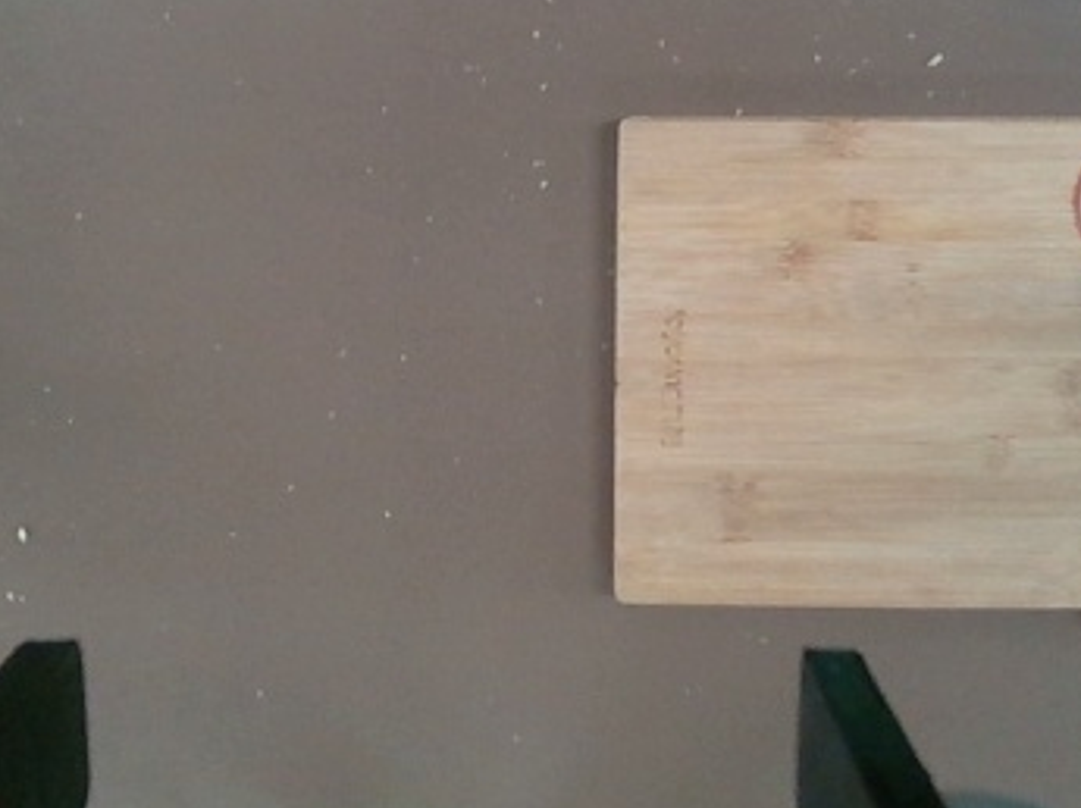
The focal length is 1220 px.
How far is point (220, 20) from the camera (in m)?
0.553
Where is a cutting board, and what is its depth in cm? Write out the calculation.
Location: (872, 317)
Opposite edges: (990, 120), (990, 606)
Span in pixels = 606 − 120 = 486 px
Actual span ≈ 23.6 cm
Depth = focal length × actual span ÷ span in pixels = 1220 × 23.6 ÷ 486 = 59.2 cm
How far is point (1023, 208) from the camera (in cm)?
54.0
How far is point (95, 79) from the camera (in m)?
0.561
